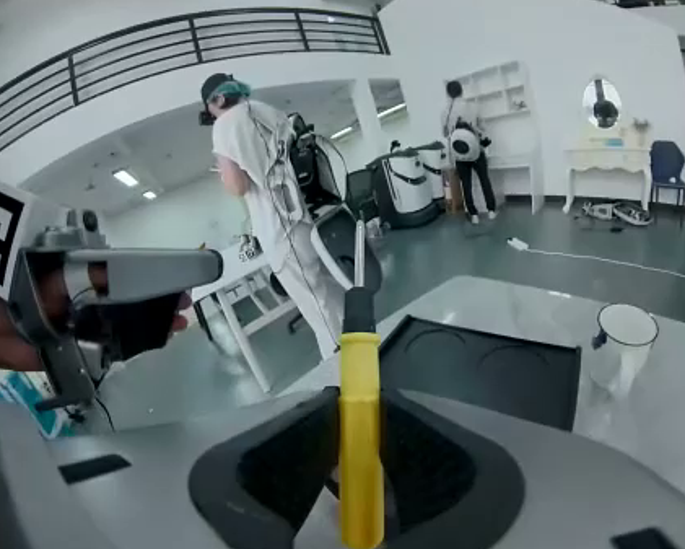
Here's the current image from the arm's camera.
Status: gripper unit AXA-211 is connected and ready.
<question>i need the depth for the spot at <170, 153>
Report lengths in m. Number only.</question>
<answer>3.88</answer>
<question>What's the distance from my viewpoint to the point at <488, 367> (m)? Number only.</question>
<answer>0.26</answer>
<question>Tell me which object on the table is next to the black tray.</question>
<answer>A clear cup with a dark rim is next to the black tray.</answer>
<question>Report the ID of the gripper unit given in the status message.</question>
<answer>The gripper unit's ID is AXA-211.</answer>
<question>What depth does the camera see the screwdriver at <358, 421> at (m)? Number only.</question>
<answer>0.10</answer>
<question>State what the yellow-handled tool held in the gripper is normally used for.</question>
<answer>Turning screws</answer>
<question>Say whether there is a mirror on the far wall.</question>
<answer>Yes, there is.</answer>
